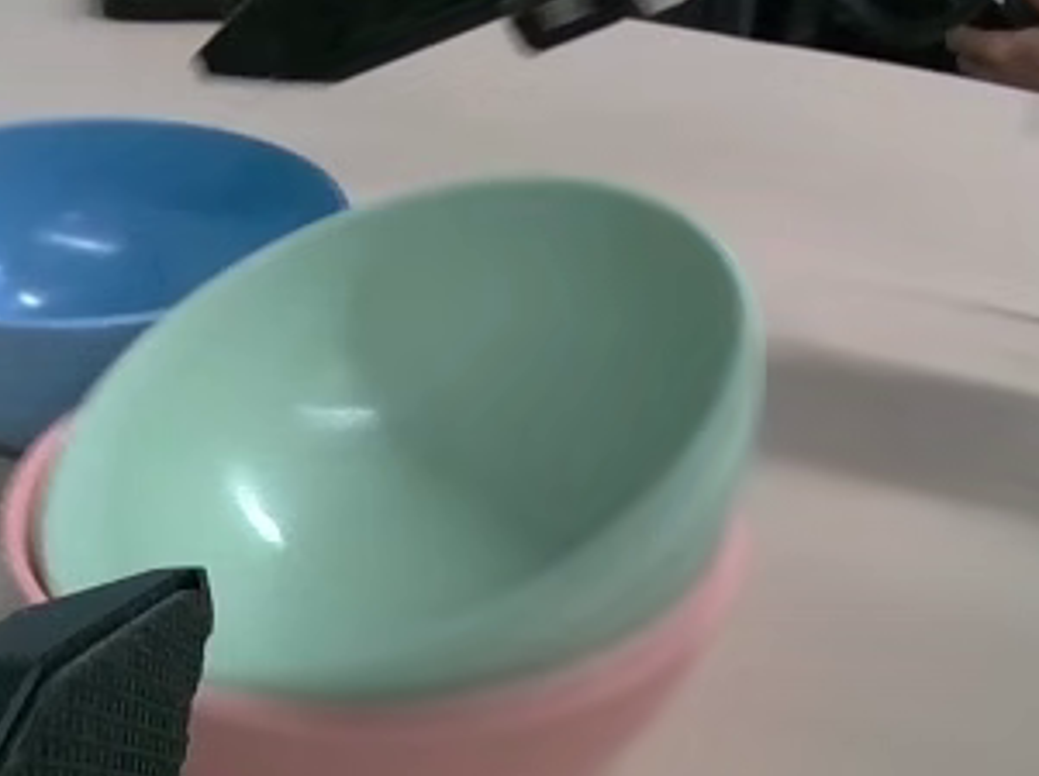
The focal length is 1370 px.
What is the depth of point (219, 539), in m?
0.27
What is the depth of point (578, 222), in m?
0.28
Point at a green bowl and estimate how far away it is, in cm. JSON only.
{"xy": [443, 436], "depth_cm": 29.1}
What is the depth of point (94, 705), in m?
0.08
